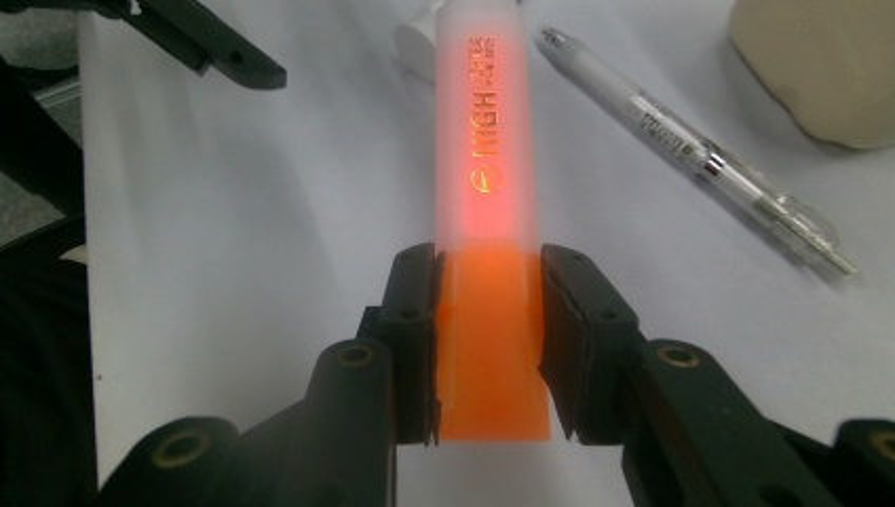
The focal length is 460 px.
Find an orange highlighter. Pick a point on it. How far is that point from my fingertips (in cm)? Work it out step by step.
Where the fingertips would meet: at (483, 279), depth: about 11.2 cm
Orange highlighter: at (488, 317), depth: about 7.9 cm
Forward = object depth - fingertip depth = 7.9 - 11.2 = -3.3 cm
Right of the fingertips: about -0.2 cm
Down from the fingertips: about 0.5 cm
Total distance = sqrt(forward^2 + right^2 + down^2) = sqrt((-3.3)^2 + (-0.2)^2 + 0.5^2) = 3.3 cm
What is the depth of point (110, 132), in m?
0.206
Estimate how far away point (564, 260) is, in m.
0.090
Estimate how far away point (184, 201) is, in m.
0.189
